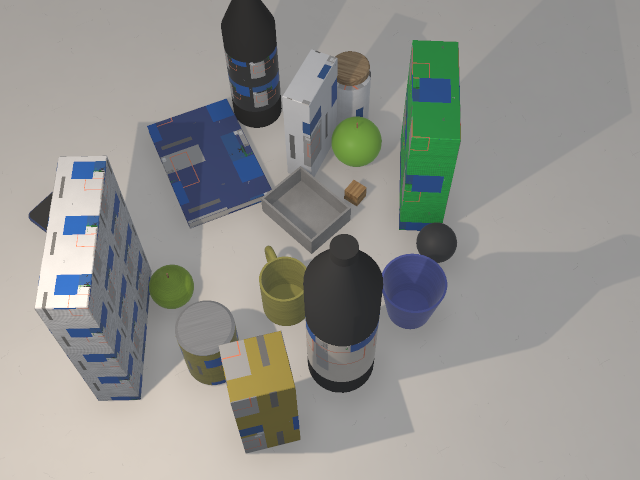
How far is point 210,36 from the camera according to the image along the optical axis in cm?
143.0

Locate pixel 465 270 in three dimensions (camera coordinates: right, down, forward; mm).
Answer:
(205, 43, 1205)

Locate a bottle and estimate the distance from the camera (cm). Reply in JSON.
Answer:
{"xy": [342, 314], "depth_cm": 91.2}

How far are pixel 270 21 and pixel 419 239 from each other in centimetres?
36.4

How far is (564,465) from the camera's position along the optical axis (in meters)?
1.066

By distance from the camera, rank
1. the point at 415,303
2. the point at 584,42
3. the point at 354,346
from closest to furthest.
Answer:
the point at 354,346 < the point at 415,303 < the point at 584,42

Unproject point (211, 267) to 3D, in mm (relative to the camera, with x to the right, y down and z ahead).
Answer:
(-154, 39, 1211)

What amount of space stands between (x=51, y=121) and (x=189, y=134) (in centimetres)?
22.6

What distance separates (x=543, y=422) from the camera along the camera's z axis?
109.4 cm

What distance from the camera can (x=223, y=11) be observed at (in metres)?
1.458

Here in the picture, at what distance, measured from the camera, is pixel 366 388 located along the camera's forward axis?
111.9 cm

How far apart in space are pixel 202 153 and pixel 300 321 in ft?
1.023

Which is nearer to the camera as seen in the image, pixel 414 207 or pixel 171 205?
pixel 414 207

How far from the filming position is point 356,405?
110.8 cm

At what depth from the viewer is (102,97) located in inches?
53.81

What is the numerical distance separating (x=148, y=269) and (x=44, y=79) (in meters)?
0.419

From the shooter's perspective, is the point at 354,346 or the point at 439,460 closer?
the point at 354,346

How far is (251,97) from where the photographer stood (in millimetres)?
1269

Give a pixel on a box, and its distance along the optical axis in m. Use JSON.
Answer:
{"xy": [95, 279], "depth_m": 0.902}
